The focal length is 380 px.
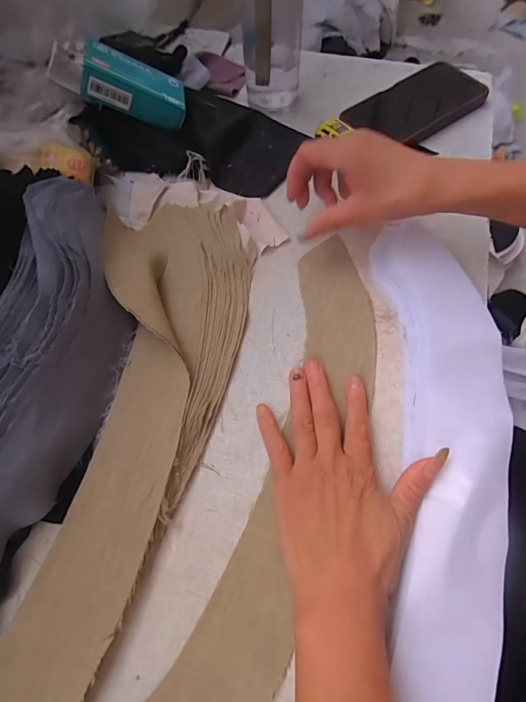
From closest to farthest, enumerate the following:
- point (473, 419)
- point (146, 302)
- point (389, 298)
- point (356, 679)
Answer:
point (356, 679) < point (473, 419) < point (146, 302) < point (389, 298)

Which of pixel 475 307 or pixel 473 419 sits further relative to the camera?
pixel 475 307

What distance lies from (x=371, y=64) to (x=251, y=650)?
611mm

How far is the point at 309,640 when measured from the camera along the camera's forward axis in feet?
0.667

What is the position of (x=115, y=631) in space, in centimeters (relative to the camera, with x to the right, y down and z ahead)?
(-9.0, 17.1, 23.2)

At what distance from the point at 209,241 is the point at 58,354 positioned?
0.531 feet

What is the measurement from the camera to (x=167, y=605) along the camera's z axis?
25.1cm

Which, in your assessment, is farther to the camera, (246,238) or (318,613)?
(246,238)

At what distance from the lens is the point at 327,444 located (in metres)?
0.267

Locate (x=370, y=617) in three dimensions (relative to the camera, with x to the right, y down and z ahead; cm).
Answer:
(5.8, 14.5, 20.7)

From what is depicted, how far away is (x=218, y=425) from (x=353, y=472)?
107 millimetres

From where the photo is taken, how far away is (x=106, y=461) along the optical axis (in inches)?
10.91

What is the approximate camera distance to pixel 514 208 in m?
0.289

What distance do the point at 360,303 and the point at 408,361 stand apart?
2.54 inches

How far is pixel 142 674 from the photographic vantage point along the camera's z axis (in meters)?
0.235

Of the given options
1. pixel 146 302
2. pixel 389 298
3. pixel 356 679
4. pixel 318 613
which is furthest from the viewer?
pixel 389 298

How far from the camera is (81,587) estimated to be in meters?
0.240

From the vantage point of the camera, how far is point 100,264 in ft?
1.015

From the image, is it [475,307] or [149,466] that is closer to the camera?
[149,466]

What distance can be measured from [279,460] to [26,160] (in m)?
0.337

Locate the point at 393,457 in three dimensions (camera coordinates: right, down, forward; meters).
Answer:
(0.098, 0.079, 0.285)

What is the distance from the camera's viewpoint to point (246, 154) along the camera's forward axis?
1.380 ft

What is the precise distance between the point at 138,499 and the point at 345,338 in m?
0.202
